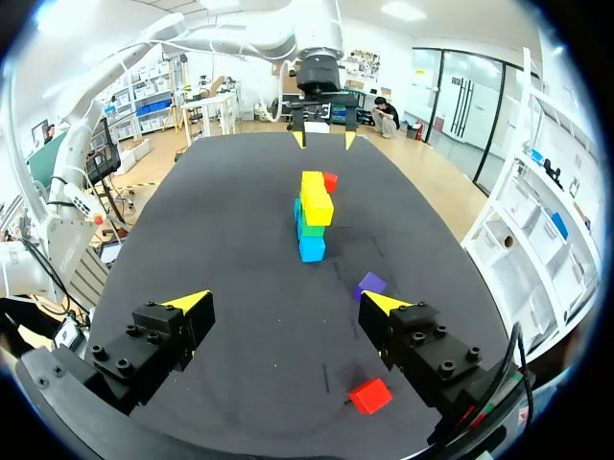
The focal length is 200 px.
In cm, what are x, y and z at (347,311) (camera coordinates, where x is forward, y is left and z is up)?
(23.4, -6.8, -11.3)

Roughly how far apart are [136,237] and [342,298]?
0.375 meters

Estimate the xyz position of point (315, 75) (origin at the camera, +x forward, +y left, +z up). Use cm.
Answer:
(26.8, -3.5, 24.5)

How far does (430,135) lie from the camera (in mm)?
3659

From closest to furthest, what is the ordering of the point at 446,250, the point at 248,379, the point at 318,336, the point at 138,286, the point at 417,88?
1. the point at 248,379
2. the point at 318,336
3. the point at 138,286
4. the point at 446,250
5. the point at 417,88

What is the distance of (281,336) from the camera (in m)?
0.208

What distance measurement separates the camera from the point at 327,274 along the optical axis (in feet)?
0.907

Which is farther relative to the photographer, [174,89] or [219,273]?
[174,89]

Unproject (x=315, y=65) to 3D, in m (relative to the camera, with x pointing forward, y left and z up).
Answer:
(0.273, -0.037, 0.275)

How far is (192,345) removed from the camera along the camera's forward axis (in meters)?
0.071

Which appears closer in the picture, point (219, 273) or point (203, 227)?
point (219, 273)

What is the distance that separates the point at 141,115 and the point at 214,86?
2651 millimetres

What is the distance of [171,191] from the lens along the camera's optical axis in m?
0.415

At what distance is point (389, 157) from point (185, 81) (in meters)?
4.048

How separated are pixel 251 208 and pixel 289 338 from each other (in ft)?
0.807

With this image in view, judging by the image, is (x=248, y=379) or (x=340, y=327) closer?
(x=248, y=379)

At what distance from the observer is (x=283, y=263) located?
28.9cm

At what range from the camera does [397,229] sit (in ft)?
1.157

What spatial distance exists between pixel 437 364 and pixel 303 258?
250 millimetres

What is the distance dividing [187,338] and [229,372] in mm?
155

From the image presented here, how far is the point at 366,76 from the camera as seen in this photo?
137.75 inches

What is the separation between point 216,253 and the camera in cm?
29.3

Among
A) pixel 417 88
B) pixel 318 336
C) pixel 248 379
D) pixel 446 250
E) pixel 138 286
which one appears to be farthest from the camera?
pixel 417 88
